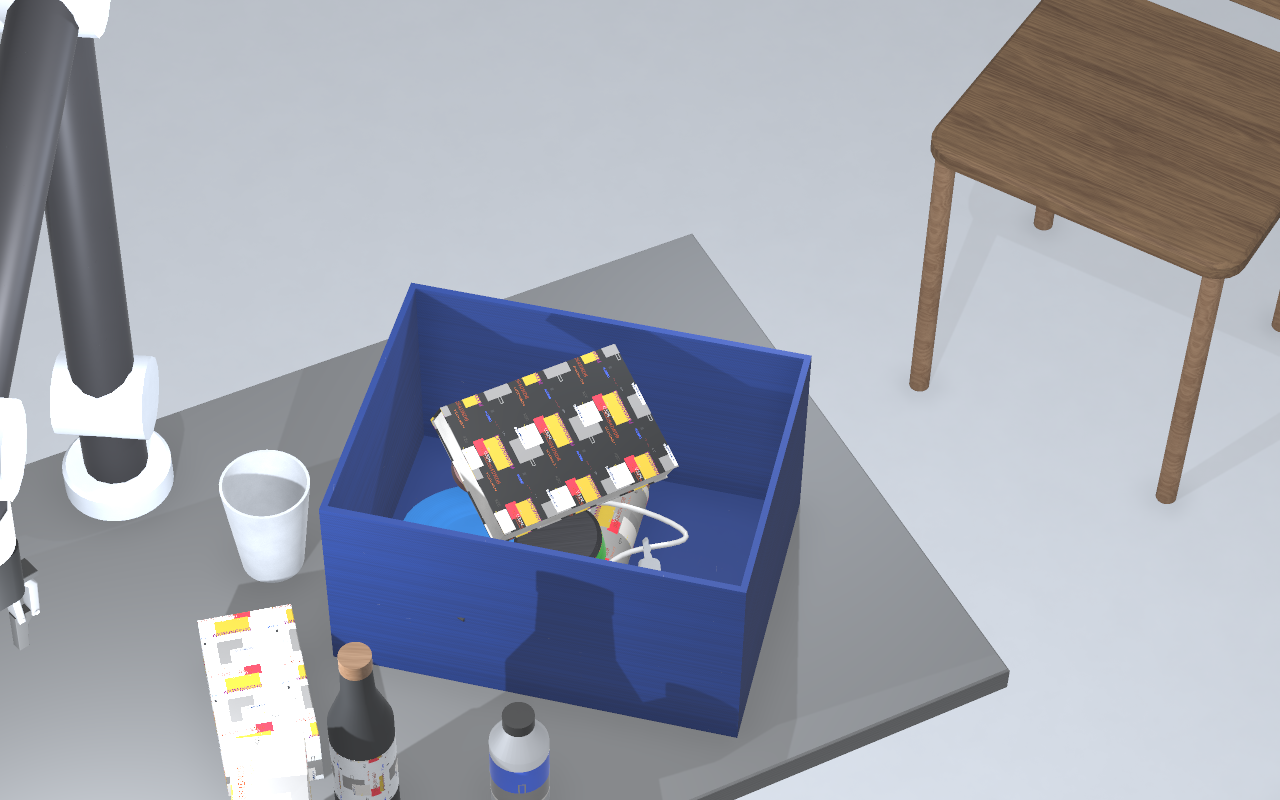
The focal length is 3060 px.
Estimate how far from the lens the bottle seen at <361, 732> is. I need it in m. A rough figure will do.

2.7 m from the camera.

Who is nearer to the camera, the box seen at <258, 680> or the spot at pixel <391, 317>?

The box seen at <258, 680>.

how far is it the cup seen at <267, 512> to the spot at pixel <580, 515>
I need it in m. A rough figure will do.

It's about 0.3 m.

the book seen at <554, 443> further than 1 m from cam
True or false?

true

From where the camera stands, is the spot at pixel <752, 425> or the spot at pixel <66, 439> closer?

The spot at pixel <752, 425> sits closer.

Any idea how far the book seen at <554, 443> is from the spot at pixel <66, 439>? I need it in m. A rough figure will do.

Best guess: 1.5 m.

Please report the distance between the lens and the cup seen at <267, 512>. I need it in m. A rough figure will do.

3.0 m, roughly.

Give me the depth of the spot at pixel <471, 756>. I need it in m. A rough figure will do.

Estimated at 2.9 m.

